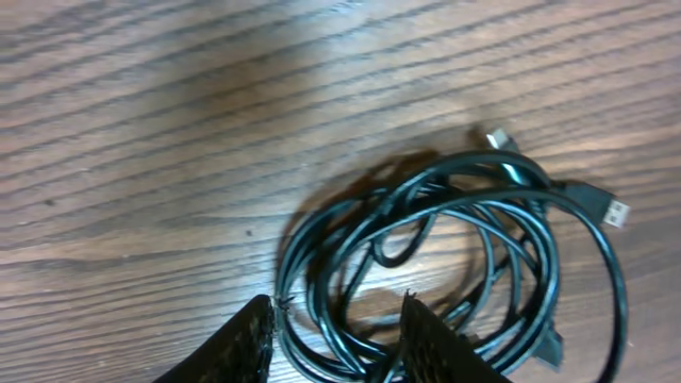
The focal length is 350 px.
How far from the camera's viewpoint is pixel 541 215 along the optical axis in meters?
0.146

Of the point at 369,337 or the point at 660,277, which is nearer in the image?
the point at 369,337

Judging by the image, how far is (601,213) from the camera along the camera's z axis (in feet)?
0.541

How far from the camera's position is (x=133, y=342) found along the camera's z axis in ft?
0.517

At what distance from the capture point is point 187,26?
0.119m

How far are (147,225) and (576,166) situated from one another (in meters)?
0.195

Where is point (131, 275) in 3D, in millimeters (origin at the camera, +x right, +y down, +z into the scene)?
(-90, 35, 146)

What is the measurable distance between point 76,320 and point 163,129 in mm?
96

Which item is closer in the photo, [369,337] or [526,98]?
[526,98]

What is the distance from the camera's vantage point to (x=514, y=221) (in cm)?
16.4

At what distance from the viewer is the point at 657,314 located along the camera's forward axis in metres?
0.212

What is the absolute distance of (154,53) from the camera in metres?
0.120

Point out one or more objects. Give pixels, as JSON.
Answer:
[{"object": "cables", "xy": [447, 245]}]

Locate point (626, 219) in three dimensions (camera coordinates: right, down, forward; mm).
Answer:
(151, 15, 182)

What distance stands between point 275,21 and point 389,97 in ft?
0.168

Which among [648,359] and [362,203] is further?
[648,359]

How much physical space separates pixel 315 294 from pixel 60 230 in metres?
0.105

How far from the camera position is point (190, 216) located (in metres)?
0.142
